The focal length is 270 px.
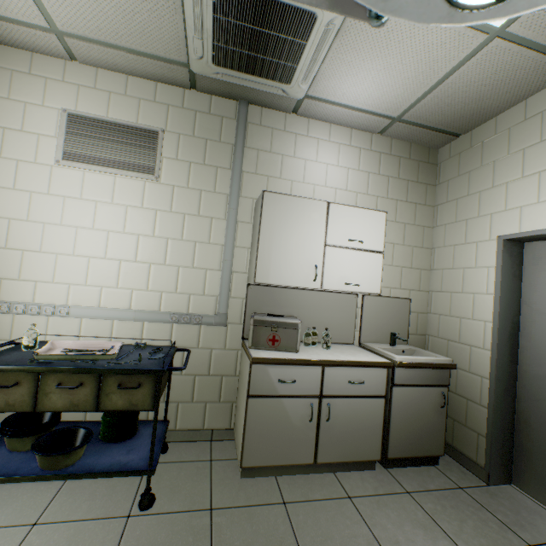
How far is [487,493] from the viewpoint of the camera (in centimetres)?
220

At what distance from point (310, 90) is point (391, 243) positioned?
1751 mm

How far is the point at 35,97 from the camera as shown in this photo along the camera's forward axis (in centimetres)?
233

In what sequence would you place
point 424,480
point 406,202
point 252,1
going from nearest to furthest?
point 252,1 → point 424,480 → point 406,202

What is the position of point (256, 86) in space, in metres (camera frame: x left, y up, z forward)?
(0.15, 1.64, 2.40)

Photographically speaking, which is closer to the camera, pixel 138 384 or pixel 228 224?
pixel 138 384

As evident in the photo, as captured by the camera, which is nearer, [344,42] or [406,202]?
[344,42]

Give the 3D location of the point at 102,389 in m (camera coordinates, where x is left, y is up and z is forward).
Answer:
(1.07, -0.73, 1.71)

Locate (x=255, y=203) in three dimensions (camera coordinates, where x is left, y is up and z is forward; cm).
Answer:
(17, 69, 269)

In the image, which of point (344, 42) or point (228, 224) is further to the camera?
point (228, 224)

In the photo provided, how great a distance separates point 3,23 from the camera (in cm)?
207

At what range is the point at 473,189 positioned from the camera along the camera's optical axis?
2732mm

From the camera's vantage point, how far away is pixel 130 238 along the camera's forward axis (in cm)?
247

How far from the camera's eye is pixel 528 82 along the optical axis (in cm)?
216

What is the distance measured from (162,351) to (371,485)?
6.47ft

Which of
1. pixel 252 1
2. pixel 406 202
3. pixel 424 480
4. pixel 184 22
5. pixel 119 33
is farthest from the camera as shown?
pixel 406 202

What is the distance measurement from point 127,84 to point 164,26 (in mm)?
750

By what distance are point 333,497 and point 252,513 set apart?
0.62m

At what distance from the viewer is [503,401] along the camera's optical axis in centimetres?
236

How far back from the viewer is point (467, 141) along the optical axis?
2.87 m

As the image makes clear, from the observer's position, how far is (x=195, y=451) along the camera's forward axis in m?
2.38

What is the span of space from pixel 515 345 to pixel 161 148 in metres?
3.64

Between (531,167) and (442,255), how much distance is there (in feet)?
3.47
